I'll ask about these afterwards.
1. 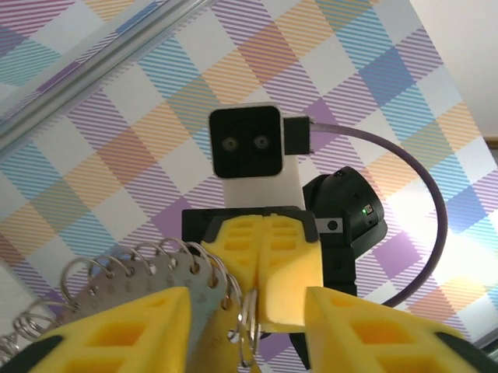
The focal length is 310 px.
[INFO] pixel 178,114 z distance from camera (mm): 613
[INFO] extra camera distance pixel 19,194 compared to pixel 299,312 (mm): 512
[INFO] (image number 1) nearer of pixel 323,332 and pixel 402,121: pixel 323,332
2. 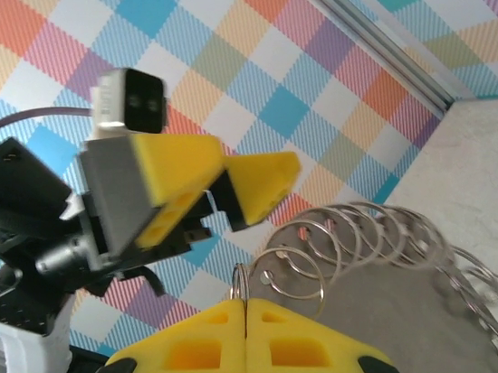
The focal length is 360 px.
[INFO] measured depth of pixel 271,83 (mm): 762
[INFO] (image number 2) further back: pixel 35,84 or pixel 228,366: pixel 35,84
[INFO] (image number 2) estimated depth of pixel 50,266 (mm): 264
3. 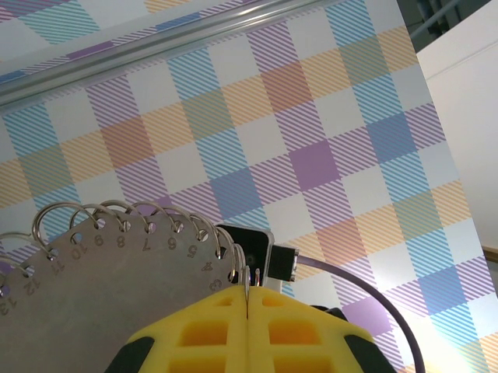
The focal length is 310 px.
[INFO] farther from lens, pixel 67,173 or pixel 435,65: pixel 435,65
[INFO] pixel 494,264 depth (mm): 1974
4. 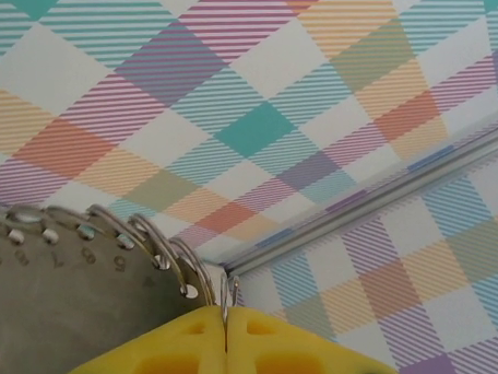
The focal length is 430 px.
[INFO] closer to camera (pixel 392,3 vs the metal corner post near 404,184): pixel 392,3
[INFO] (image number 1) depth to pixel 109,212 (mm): 639
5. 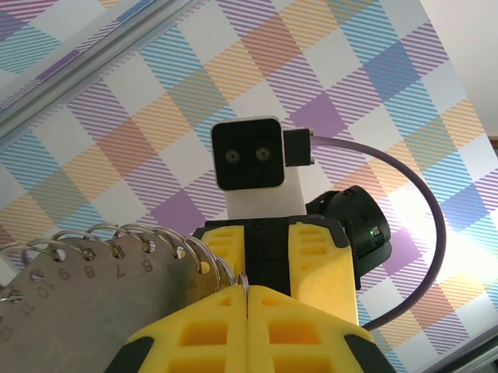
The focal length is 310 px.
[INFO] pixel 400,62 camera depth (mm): 607
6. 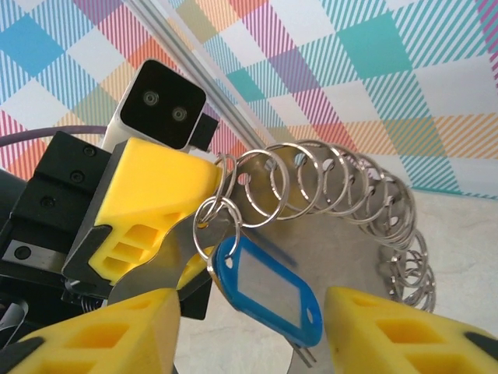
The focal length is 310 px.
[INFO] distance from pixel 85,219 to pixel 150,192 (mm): 43
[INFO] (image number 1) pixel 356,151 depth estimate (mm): 645
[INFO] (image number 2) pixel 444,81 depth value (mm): 790
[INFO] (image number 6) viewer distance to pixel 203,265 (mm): 110
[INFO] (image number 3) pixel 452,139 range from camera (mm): 1971
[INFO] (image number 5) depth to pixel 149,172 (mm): 627
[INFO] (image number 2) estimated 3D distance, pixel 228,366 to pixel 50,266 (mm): 252
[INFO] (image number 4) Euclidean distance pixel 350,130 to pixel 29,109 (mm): 441
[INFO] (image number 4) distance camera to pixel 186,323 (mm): 82
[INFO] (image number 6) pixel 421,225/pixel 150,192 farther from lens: pixel 421,225
